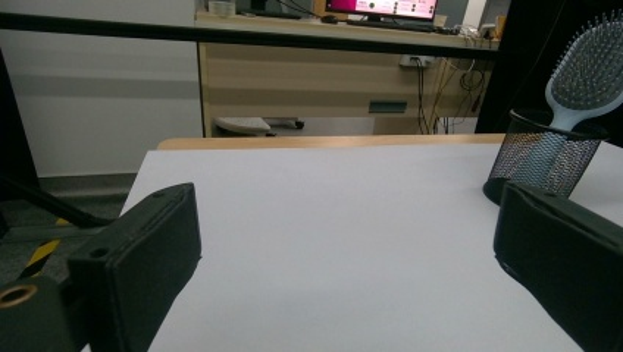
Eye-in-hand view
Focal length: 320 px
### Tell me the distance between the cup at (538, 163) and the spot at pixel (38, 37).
About 1483 millimetres, straight-line.

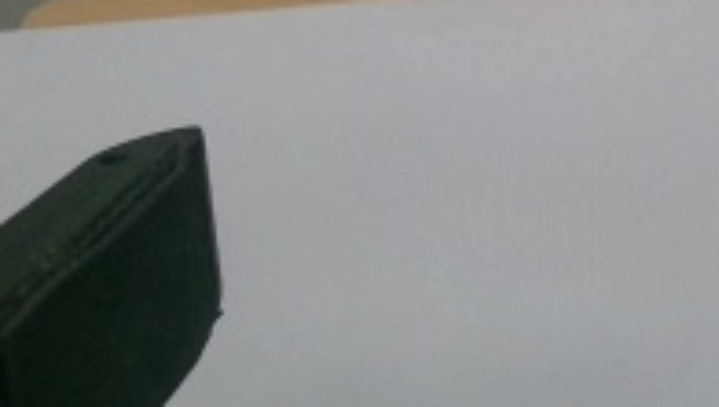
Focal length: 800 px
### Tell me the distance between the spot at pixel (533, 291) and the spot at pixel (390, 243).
About 48 millimetres, straight-line.

